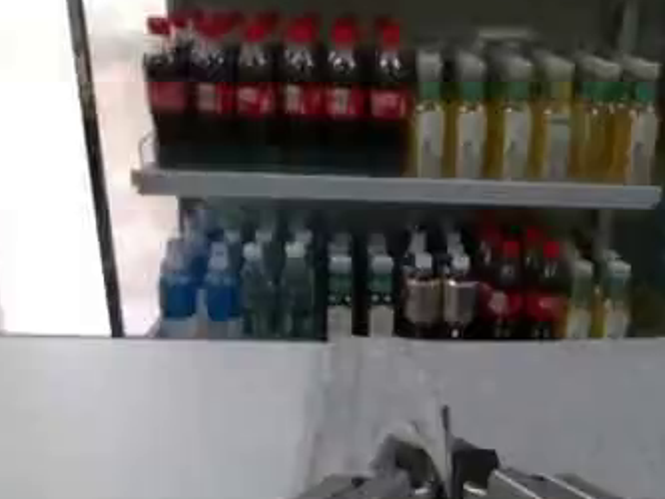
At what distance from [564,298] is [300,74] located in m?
0.60

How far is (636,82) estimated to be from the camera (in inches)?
42.14

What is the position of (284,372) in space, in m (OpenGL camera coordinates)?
(-0.025, -0.066, -0.355)

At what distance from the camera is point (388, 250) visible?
4.222 ft

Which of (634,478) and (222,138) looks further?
(222,138)

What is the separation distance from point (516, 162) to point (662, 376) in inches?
31.63

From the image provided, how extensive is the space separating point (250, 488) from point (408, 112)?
3.023 ft

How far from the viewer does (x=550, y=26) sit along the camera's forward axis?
1378mm

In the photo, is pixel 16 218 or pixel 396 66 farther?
pixel 16 218

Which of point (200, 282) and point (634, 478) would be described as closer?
point (634, 478)

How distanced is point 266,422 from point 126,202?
1067 millimetres

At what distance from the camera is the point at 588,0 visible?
1361 mm

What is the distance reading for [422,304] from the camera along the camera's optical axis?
116.9 cm

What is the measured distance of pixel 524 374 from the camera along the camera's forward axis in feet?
1.15

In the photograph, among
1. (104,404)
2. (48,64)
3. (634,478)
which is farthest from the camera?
(48,64)

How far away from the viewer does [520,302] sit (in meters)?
1.16

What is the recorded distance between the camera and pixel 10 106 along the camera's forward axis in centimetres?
178.8

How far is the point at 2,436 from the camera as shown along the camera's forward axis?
304 mm

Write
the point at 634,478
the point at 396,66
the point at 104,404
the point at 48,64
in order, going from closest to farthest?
the point at 634,478, the point at 104,404, the point at 396,66, the point at 48,64

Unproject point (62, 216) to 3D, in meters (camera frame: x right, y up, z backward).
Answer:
(-0.722, 0.085, -1.873)

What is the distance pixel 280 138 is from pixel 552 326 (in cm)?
58.6

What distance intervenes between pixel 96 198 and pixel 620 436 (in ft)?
3.04

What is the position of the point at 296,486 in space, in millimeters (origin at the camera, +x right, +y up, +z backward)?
(-14, -96, -265)
